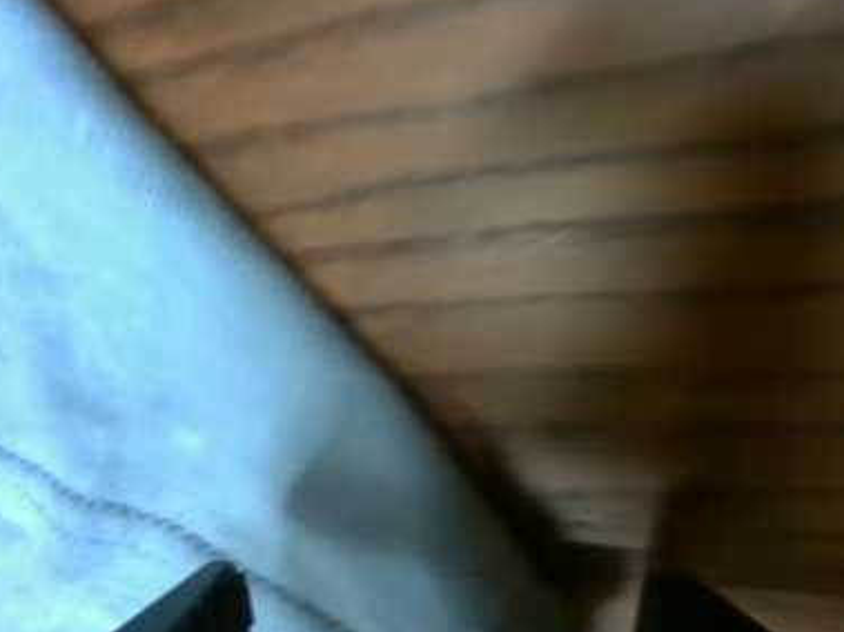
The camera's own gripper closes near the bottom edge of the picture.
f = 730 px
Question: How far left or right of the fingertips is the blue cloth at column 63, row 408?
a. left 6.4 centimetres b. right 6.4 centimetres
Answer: a

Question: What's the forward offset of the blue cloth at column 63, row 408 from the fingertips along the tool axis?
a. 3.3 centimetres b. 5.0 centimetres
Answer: a

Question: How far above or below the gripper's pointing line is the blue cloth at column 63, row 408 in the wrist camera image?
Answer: Up 1.0 centimetres

